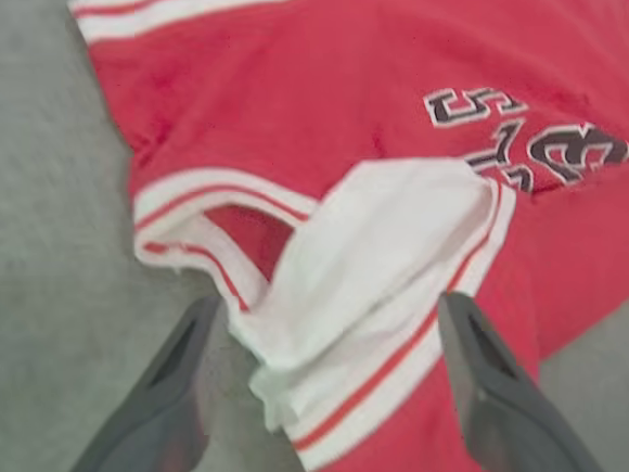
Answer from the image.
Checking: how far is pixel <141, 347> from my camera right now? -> about 16.8 centimeters
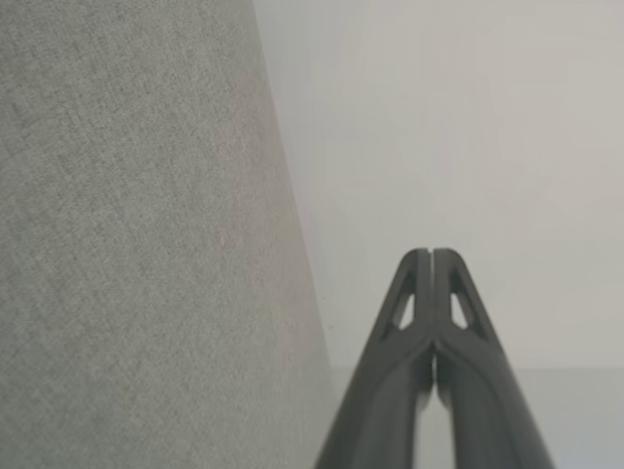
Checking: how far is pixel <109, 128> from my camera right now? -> about 19.0 centimeters
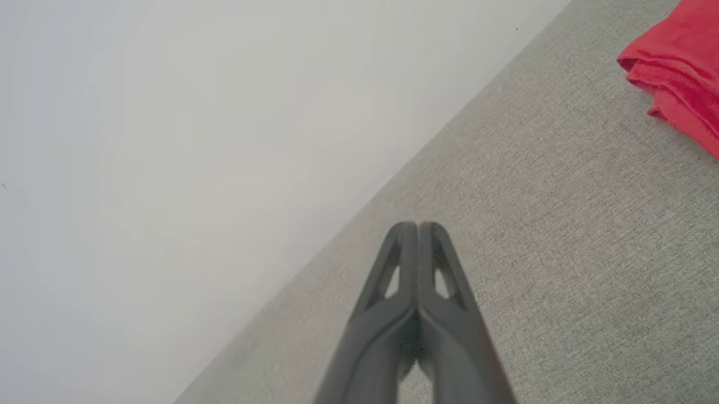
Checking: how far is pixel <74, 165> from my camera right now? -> about 62.9 centimeters
